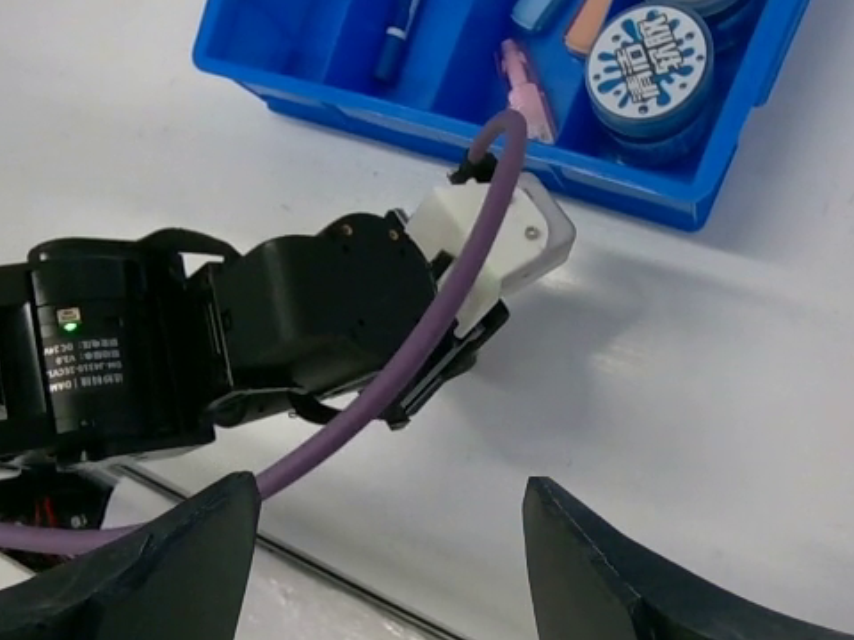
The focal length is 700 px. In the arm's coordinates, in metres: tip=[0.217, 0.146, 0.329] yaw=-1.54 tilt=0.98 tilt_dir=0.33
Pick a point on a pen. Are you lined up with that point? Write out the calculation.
Pen: at (401, 24)
Going straight down, the gripper lands at: (612, 453)
Gap right in the picture ≈ -0.132 m
Gap up in the picture ≈ 0.292 m
Picture right, in the arm's axes = (cos(yaw), sin(yaw)) = (cos(-1.54), sin(-1.54)) = (0.031, -1.000)
Picture up, in the arm's axes = (-sin(yaw), cos(yaw)) = (1.000, 0.031)
Move = gap right × picture right + gap up × picture up = -0.132 × (0.031, -1.000) + 0.292 × (1.000, 0.031) = (0.288, 0.141) m
Goal = tip + move = (0.217, 0.146) + (0.288, 0.141) = (0.505, 0.287) m
Distance to move = √(0.288² + 0.141²) = 0.321 m
Lined up (within 0.02 m)? 0.321 ≥ 0.02, so no
